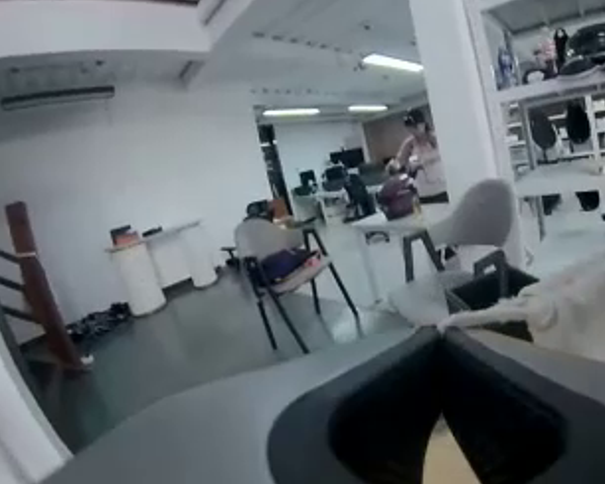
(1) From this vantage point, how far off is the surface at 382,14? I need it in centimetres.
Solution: Maybe 259.0 centimetres.
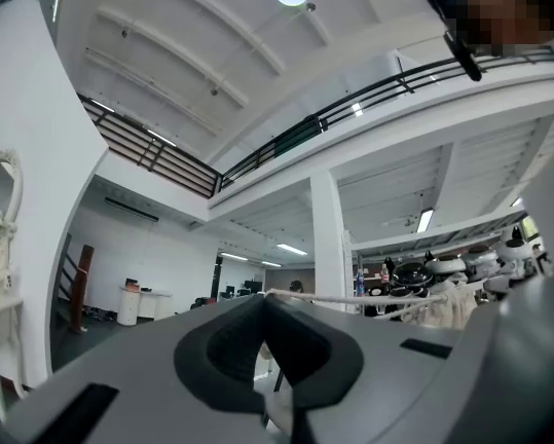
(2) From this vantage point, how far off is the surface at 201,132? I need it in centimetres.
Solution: Maybe 461.1 centimetres.
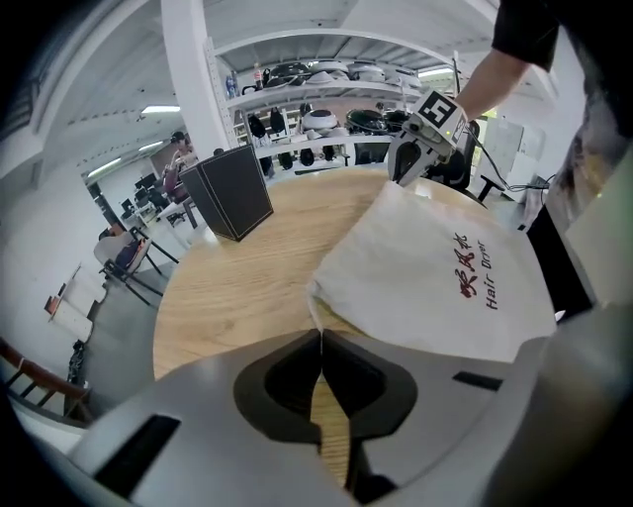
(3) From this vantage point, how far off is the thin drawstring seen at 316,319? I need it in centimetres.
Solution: Maybe 11.9 centimetres.
